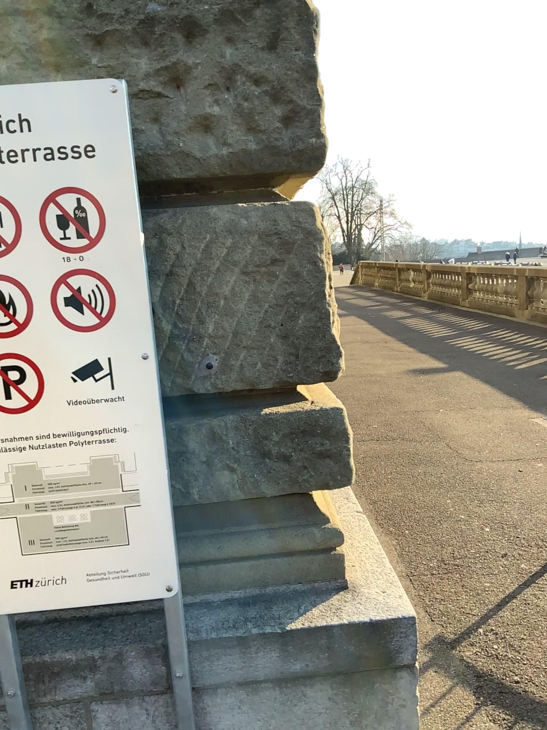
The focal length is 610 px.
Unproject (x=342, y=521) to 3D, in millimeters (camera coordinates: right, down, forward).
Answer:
(209, 494, 1816)

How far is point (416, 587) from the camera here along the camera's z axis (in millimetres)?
2908

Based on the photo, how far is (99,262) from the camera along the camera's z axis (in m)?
1.23

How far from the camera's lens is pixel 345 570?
1685 mm

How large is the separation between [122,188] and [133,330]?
0.94ft

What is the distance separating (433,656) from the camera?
7.89ft

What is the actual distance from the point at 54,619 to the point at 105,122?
108 centimetres

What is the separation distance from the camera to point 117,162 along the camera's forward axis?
120 cm

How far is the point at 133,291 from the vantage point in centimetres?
124

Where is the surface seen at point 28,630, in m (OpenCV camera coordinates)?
(-0.55, 0.61, 1.36)

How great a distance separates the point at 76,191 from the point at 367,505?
119 inches

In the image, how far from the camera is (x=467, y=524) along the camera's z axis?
351 centimetres

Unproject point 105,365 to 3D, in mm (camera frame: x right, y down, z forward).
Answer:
(-347, 17, 1258)

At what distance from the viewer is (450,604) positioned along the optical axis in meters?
2.74

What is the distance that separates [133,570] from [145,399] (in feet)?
1.31

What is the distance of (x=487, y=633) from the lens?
2.53 metres
